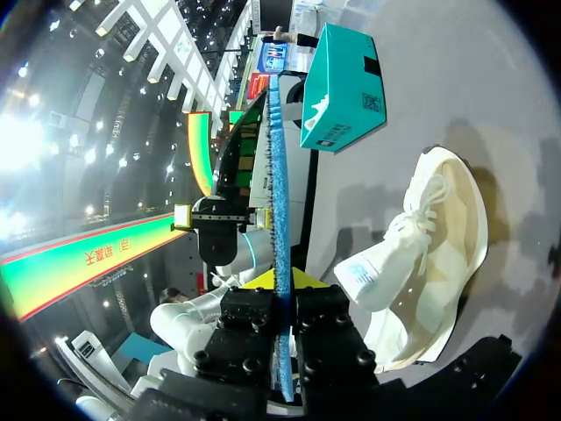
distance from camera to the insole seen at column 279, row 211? Estimated at 0.08 m.
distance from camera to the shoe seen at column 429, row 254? Estimated at 0.13 m.
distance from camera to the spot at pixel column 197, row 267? Estimated at 6.00 m.
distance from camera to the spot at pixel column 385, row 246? Estimated at 0.16 m.
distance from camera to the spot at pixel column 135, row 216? Estimated at 4.36 m.
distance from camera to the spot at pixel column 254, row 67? Estimated at 5.95 m.
